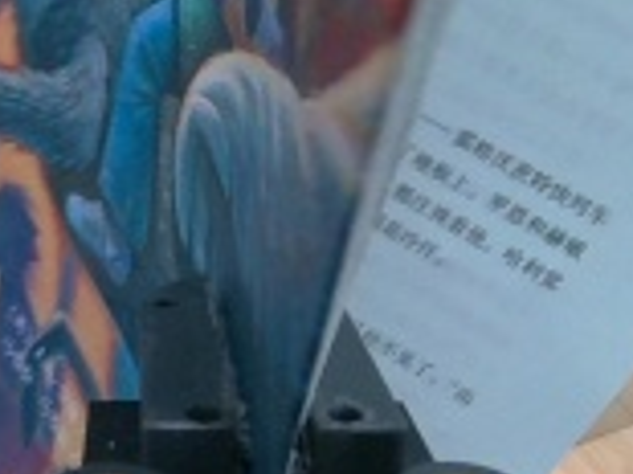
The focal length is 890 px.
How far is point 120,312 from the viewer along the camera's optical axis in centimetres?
13.5

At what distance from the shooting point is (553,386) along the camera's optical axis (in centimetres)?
18.2

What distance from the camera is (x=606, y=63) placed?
167 mm

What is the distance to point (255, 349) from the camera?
84mm

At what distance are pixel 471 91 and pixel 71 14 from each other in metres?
0.075

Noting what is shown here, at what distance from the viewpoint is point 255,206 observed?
8.6cm

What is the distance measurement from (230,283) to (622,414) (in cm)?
32.3

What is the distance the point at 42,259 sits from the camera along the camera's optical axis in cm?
15.5

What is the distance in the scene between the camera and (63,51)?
0.445 ft

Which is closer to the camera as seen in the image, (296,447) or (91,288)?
(296,447)

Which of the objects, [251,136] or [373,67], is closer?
[373,67]

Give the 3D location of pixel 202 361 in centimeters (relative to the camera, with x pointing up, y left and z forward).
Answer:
(-1.2, 1.1, 8.5)

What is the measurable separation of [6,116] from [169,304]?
74 millimetres

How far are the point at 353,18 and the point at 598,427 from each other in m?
0.338

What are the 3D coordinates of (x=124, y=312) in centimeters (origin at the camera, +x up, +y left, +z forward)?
(-1.2, 3.0, 13.5)

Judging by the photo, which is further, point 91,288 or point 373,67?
point 91,288

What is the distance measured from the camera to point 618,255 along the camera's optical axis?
174mm

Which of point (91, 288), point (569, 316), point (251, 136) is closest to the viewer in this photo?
point (251, 136)

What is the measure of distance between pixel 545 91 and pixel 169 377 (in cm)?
10.9

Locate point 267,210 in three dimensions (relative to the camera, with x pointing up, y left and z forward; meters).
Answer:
(0.002, 0.005, 0.083)

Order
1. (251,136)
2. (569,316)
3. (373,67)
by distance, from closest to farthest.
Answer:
(373,67) → (251,136) → (569,316)

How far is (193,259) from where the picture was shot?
107mm
